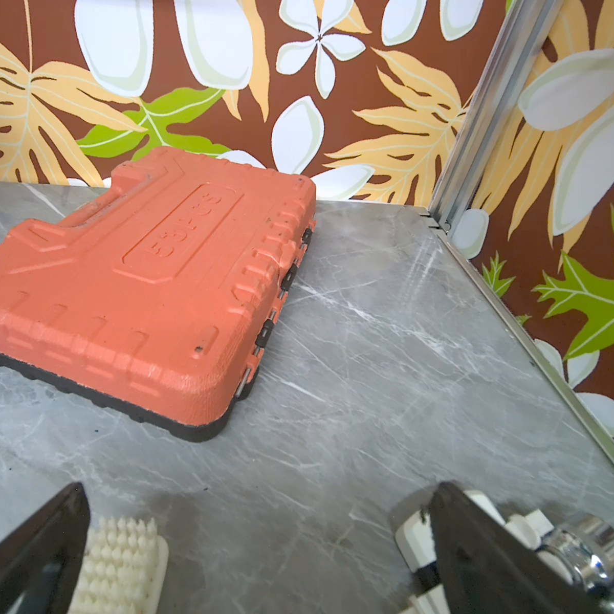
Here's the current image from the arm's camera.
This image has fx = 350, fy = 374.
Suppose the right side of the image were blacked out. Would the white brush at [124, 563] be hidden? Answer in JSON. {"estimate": "no"}
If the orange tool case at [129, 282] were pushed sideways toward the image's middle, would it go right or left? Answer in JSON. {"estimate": "right"}
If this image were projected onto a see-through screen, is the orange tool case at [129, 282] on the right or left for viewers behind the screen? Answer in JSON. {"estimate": "right"}
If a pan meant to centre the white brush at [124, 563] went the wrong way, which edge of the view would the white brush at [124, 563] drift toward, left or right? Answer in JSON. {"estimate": "left"}
